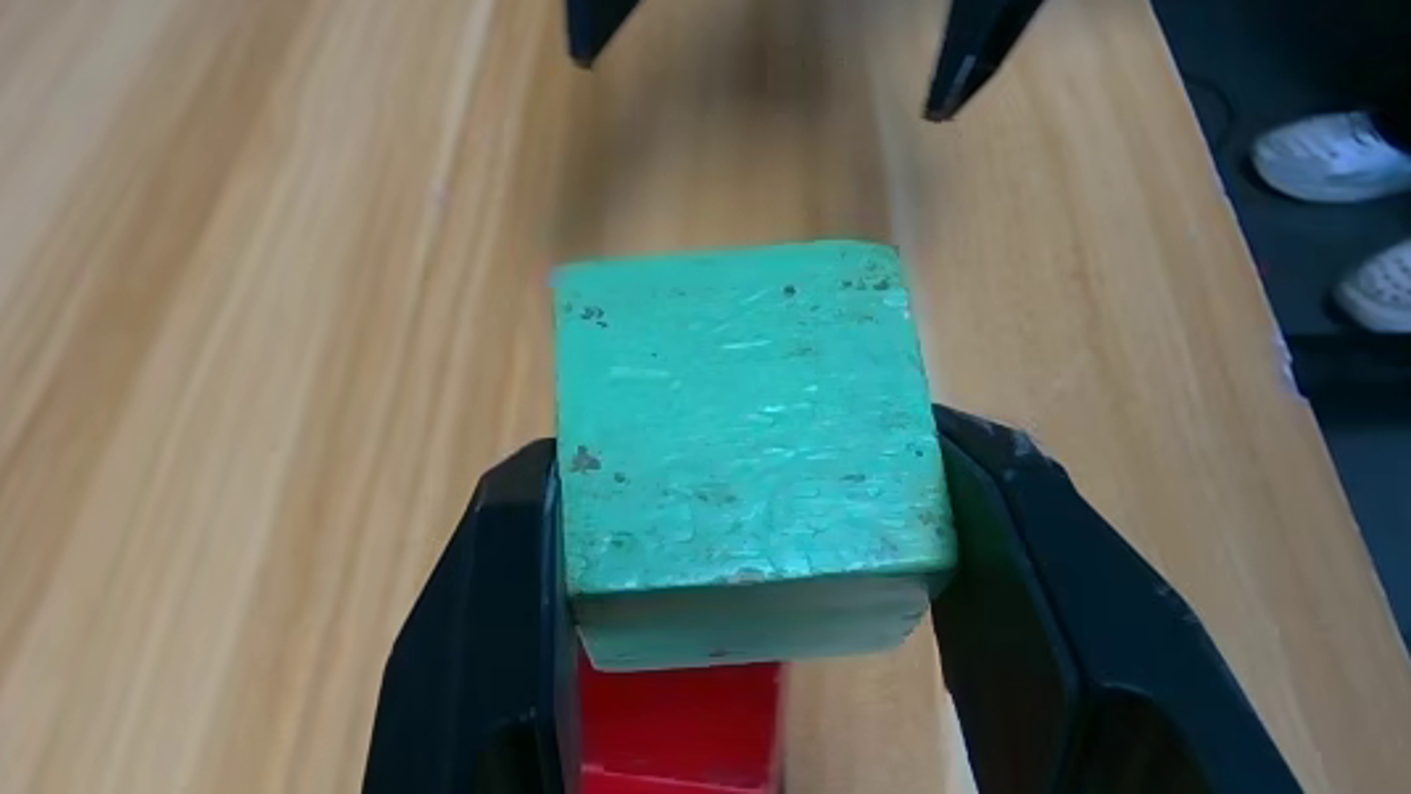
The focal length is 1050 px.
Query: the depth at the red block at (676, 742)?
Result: Roughly 177 millimetres.
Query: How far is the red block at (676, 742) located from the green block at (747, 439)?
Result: Roughly 87 millimetres.
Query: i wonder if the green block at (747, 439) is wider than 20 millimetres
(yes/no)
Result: Yes.
